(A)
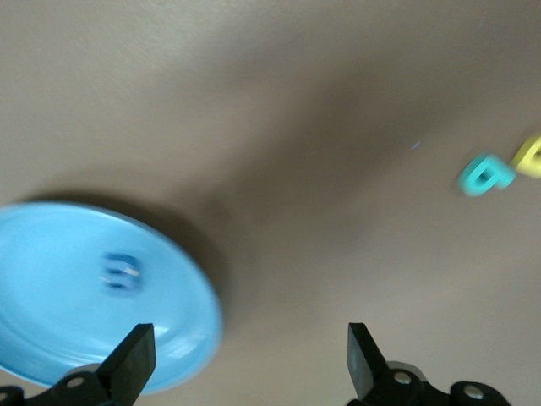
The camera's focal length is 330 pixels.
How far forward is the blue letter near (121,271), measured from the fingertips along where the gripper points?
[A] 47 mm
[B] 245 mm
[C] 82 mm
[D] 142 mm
C
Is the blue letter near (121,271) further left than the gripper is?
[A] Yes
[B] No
A
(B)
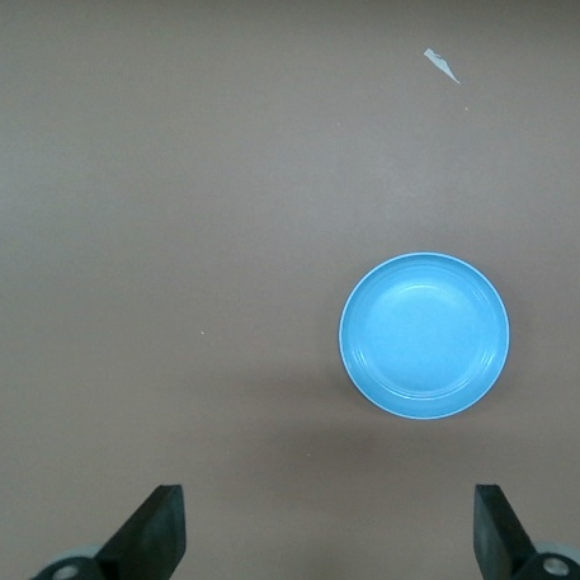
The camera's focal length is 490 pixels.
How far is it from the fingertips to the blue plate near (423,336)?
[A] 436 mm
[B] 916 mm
A
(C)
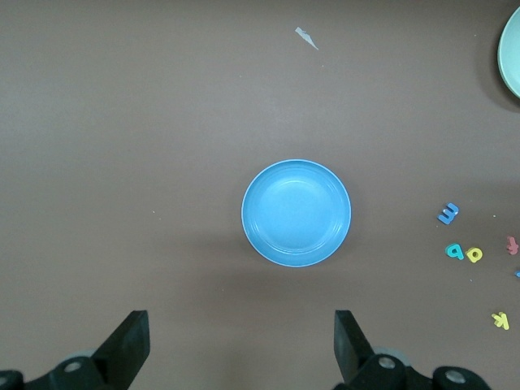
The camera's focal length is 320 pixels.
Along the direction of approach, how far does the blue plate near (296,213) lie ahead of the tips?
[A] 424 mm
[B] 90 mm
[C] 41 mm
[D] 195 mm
A
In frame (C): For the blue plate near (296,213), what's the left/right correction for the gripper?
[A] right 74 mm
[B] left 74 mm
A
